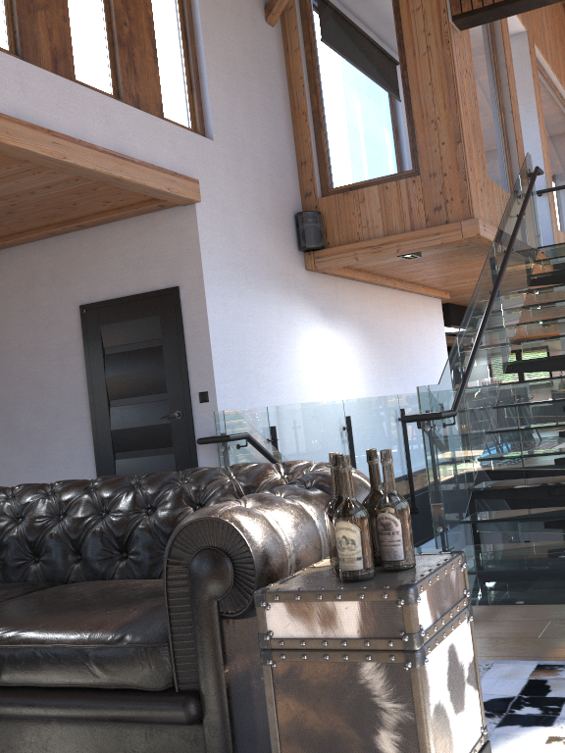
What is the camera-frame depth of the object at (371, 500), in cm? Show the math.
Opposite edges: (378, 454), (374, 562)
True size parallel to the image plane ≈ 27.1 cm
Apparent size = √((378 - 374)² + (562 - 454)²) = 108 px
Focal length ≈ 870 px
Distance = focal length · true size / apparent size = 870 · 27.1 / 108 = 218.3 cm
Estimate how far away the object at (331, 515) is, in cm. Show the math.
Opposite edges: (338, 453), (334, 569)
True size parallel to the image plane ≈ 28.5 cm
Apparent size = √((338 - 334)² + (569 - 453)²) = 116 px
Distance = focal length · true size / apparent size = 870 · 28.5 / 116 = 213.8 cm
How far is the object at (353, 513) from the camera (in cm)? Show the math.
Opposite edges: (344, 456), (356, 581)
True size parallel to the image plane ≈ 29.2 cm
Apparent size = √((356 - 344)² + (581 - 456)²) = 126 px
Distance = focal length · true size / apparent size = 870 · 29.2 / 126 = 201.6 cm
